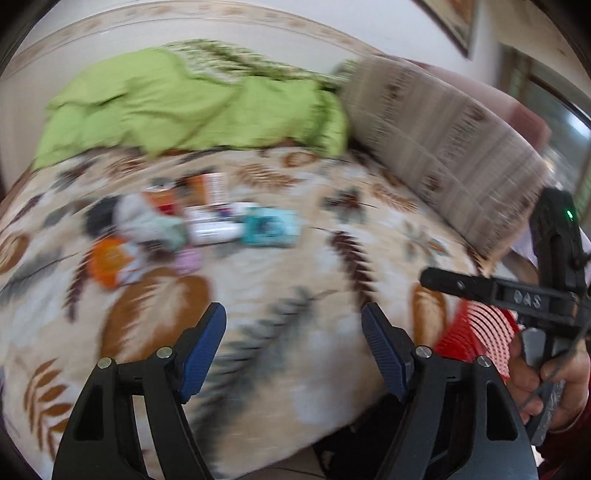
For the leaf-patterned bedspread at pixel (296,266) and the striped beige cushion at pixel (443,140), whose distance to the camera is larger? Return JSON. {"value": "striped beige cushion"}
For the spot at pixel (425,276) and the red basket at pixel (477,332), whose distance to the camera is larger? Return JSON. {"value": "red basket at pixel (477,332)"}
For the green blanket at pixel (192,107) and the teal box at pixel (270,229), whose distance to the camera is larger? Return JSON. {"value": "green blanket"}
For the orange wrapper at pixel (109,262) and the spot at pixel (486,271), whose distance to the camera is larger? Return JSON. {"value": "spot at pixel (486,271)"}
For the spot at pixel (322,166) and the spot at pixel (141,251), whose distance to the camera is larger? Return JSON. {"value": "spot at pixel (322,166)"}
